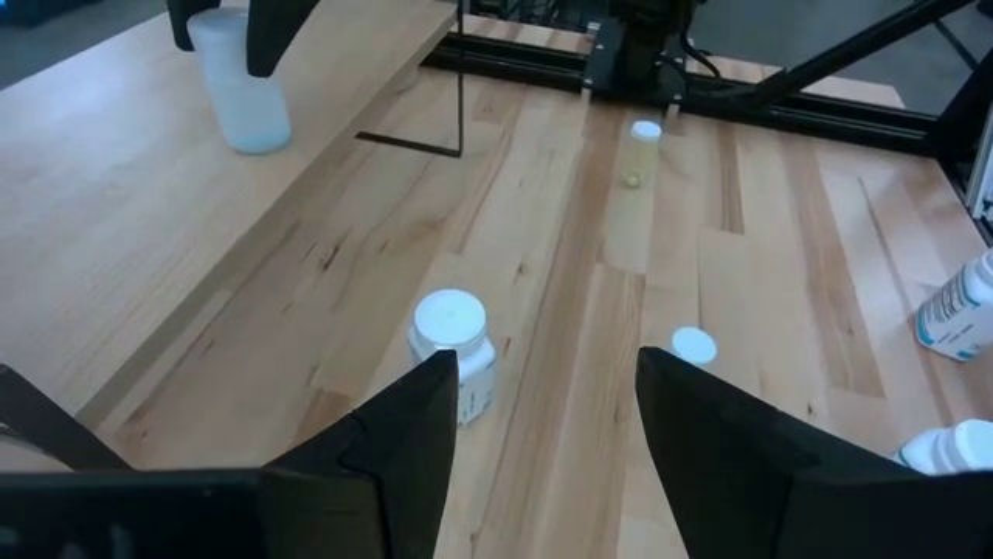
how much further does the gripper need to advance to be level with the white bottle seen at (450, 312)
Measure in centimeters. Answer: 15.9
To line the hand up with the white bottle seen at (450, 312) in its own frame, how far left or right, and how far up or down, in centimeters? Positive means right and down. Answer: [-3.9, 5.4]
